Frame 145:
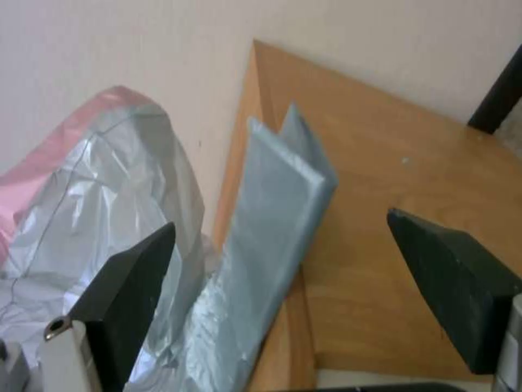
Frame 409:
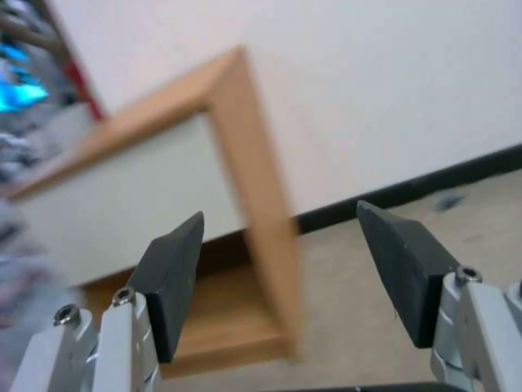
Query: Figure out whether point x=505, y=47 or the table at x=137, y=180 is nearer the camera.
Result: the table at x=137, y=180
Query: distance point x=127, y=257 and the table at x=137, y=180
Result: 141 millimetres
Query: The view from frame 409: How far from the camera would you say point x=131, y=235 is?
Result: 482 millimetres
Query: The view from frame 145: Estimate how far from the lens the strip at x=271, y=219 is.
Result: 138 millimetres
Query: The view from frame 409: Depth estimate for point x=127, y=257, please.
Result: 506 millimetres
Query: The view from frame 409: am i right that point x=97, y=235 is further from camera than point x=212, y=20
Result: no
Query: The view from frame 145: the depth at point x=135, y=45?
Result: 396 millimetres
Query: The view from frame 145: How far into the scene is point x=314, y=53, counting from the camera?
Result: 438 millimetres
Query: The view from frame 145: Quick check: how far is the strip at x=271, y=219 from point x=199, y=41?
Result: 343 millimetres
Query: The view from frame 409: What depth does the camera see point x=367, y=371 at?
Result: 482 millimetres
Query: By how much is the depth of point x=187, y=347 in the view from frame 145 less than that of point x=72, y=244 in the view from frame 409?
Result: 313 millimetres
